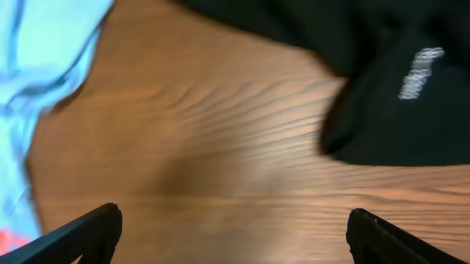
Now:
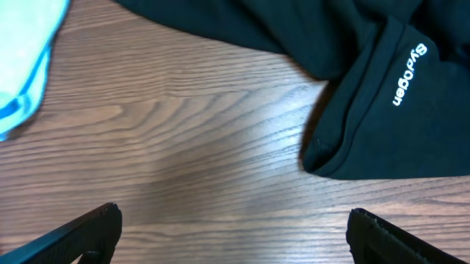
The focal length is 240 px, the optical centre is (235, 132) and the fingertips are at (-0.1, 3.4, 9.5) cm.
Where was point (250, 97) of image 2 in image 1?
[276, 87]
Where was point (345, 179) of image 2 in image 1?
[356, 164]
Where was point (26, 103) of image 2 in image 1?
[74, 78]
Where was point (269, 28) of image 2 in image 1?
[300, 26]
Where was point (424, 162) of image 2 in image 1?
[429, 153]
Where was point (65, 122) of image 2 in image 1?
[107, 96]
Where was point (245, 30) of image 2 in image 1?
[278, 27]
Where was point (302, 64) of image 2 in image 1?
[327, 59]
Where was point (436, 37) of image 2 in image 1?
[444, 44]
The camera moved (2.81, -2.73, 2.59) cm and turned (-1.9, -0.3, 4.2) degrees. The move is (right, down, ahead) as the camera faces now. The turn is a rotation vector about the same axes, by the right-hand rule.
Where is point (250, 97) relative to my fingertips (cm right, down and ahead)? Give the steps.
In image 1: (276, 87)
Lens distortion: small
With the camera's turn undone = (276, 87) rotated by (1.9, 0.3, -4.2) degrees = (274, 76)
Shift in x = 274 - 250 = 24 px
Pixels from centre = 274 - 235 = 39 px
Depth = (focal length · move right - pixels from centre · move ahead) / shift = (240 · 2.81 - 39 · 2.59) / 24 = (674.4 - 101.01) / 24 = 573.39 / 24 = 23.9 cm
Right of the camera = (x - centre x) · depth / focal length = (250 - 235) · 23.9 / 240 = 1.5 cm
Down from the camera = (y - centre y) · depth / focal length = (97 - 132) · 23.9 / 240 = -3.5 cm
Offset = (right, down, depth) - fingertips = (1.5, -3.5, 23.9) - (-0.1, 3.4, 9.5) = (1.6, -6.9, 14.4) cm
Between the fingers? no
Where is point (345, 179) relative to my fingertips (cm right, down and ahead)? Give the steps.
In image 1: (356, 164)
Lens distortion: small
With the camera's turn undone = (356, 164) rotated by (1.9, 0.3, -4.2) degrees = (359, 147)
Shift in y = 147 - 179 = -32 px
Pixels from centre = 147 - 132 = 15 px
Depth = (focal length · move down - pixels from centre · move ahead) / shift = (240 · (-2.73) - 15 · 2.59) / (-32) = (-655.2 - 38.85) / (-32) = -694.05 / (-32) = 21.7 cm
Right of the camera = (x - centre x) · depth / focal length = (345 - 235) · 21.7 / 240 = 9.9 cm
Down from the camera = (y - centre y) · depth / focal length = (179 - 132) · 21.7 / 240 = 4.2 cm
Offset = (right, down, depth) - fingertips = (9.9, 4.2, 21.7) - (-0.1, 3.4, 9.5) = (10.0, 0.8, 12.2) cm
Between the fingers? no
